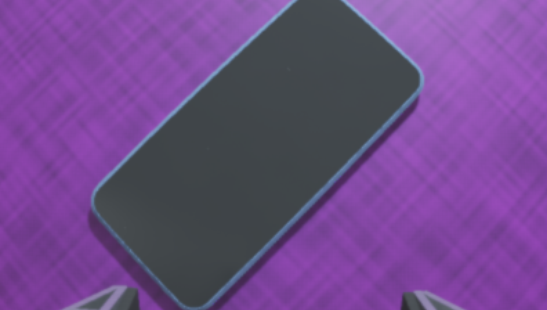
Question: From the camera's point of view, is the phone near column 256, row 146 more than 45 cm away? Return a boolean.
Answer: false

Question: What's the range from the camera to the point at column 263, row 18?
Answer: 27.7 cm

Question: Could you work out the distance between the phone near column 256, row 146 and the point at column 526, row 38?
Answer: 15.0 cm

